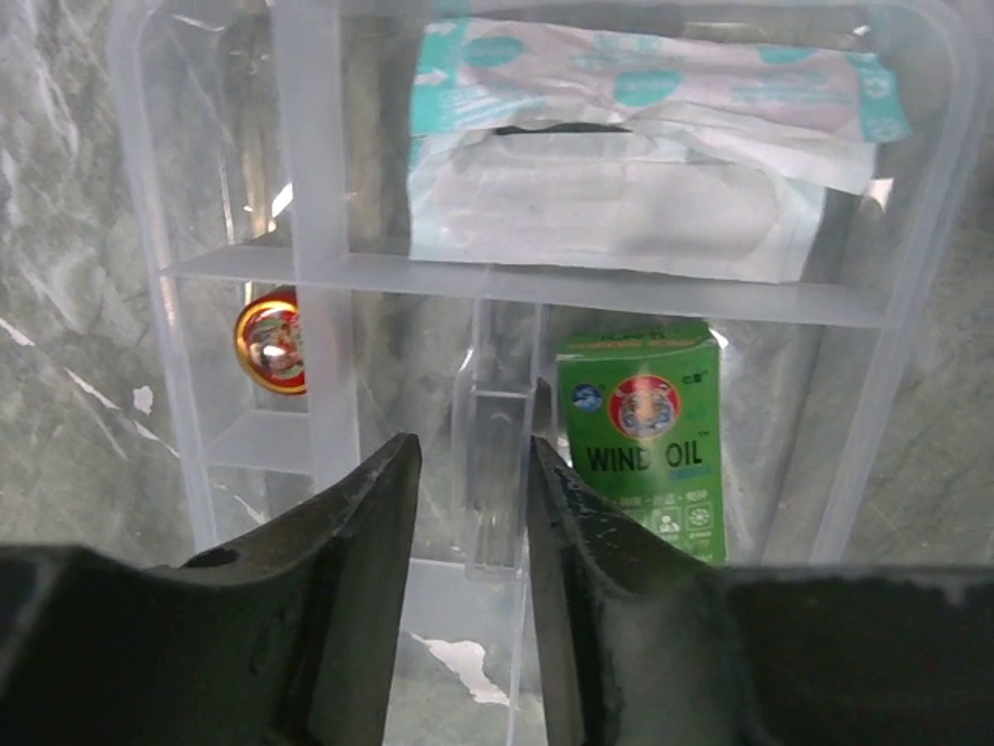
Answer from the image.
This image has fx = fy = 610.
the small round tin at [269, 342] size along longest axis ... 1.0 inches
measured distance the small round tin at [269, 342] to the flat white pouch at [614, 195] ... 3.5 inches
lens-to-green oil carton at [642, 443] distance ... 5.2 inches
estimated depth of the small round tin at [269, 342] ... 6.0 inches
